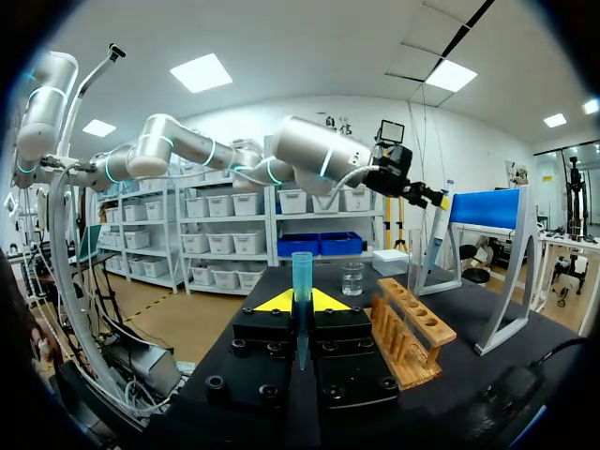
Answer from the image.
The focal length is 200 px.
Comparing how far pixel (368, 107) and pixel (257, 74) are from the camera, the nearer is pixel (257, 74).
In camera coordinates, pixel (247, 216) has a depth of 2.03 m.
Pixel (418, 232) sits 0.25 m from the camera.
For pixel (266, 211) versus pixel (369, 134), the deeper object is pixel (369, 134).
